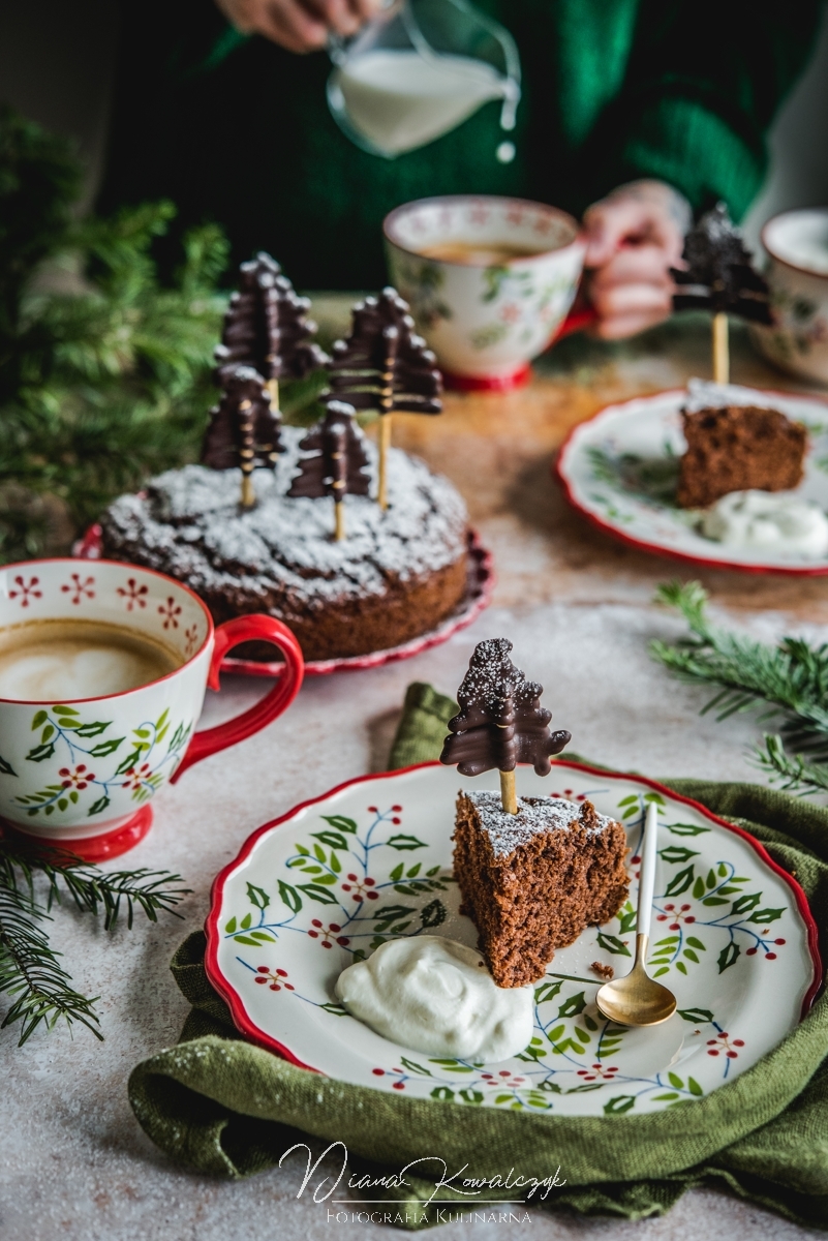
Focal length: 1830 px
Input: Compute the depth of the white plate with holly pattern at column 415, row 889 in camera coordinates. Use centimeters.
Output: It's roughly 68.1 centimeters from the lens.
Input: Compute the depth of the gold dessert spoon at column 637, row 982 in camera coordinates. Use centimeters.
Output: It's roughly 63.4 centimeters from the lens.
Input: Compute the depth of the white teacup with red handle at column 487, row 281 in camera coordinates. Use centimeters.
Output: It's roughly 106.7 centimeters from the lens.
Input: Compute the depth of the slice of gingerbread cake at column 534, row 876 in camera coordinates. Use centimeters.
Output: It's roughly 64.4 centimeters from the lens.
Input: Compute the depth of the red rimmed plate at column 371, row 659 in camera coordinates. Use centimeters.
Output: It's roughly 81.6 centimeters from the lens.
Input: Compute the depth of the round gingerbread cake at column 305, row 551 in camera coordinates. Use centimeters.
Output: It's roughly 82.4 centimeters from the lens.
